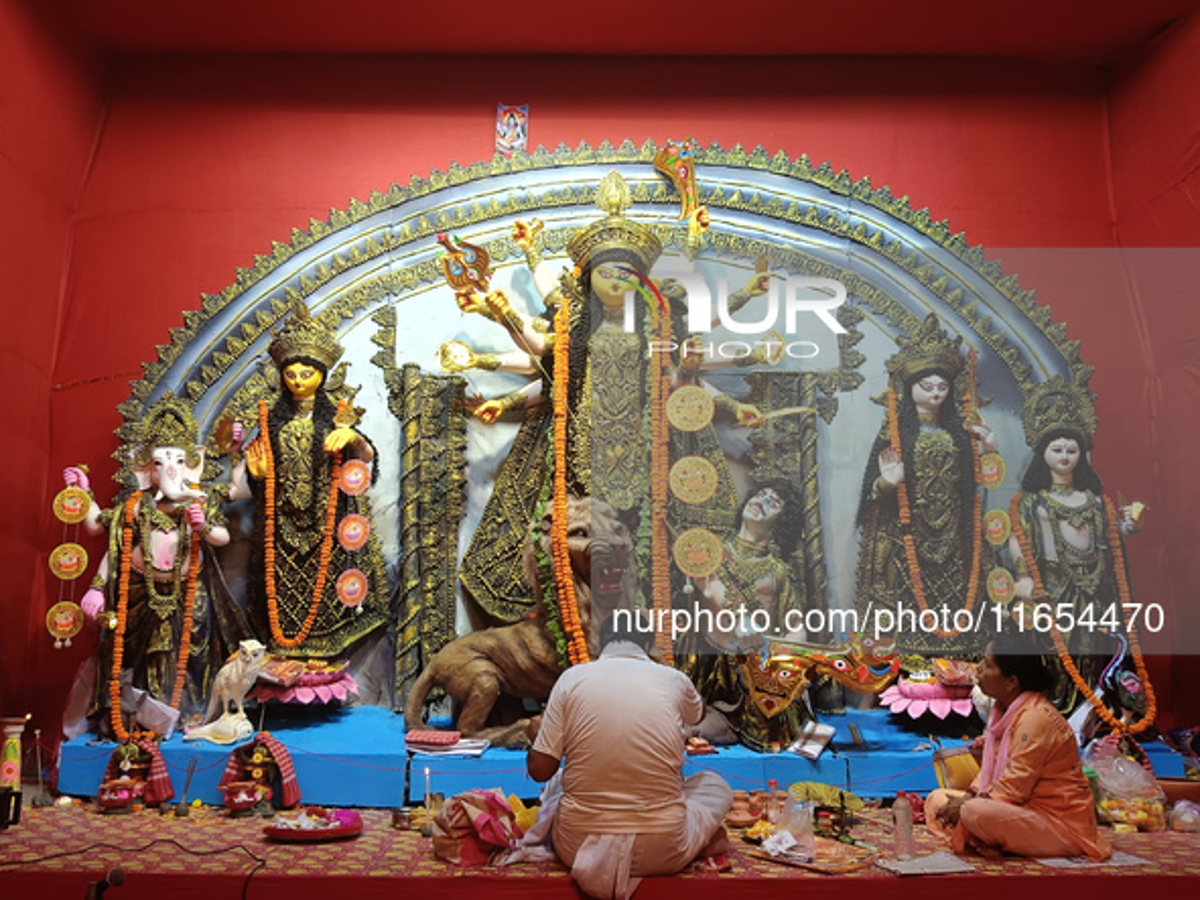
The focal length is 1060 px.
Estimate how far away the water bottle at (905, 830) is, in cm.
412.9
